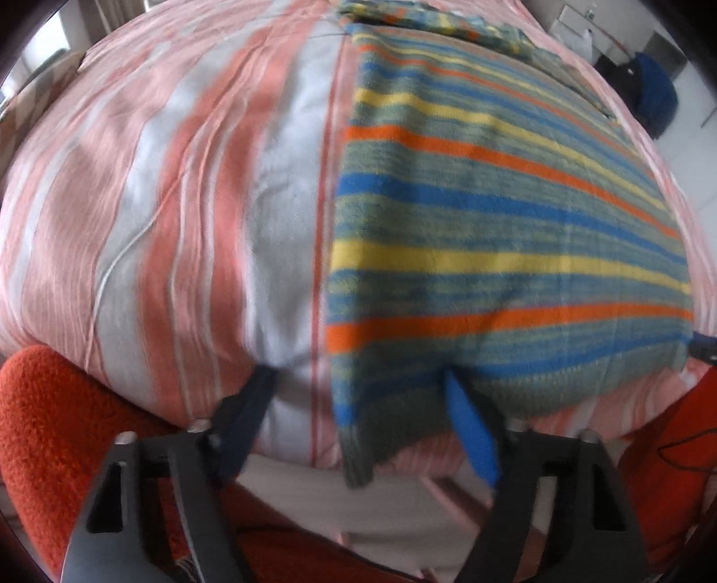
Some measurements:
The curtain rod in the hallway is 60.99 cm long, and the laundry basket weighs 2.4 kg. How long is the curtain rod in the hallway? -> 60.99 cm
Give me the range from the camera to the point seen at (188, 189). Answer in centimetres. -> Approx. 9.0cm.
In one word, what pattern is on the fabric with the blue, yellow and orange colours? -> Stripes
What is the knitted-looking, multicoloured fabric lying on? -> It is lying on a pink and white striped cloth.
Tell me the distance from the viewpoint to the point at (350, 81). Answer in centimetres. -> Approx. 11.2cm.
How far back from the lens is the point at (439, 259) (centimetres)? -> Approx. 9.8cm.
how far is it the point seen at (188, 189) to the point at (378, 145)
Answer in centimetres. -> Approx. 7.8cm.
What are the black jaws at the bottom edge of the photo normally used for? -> Gripping and picking things up
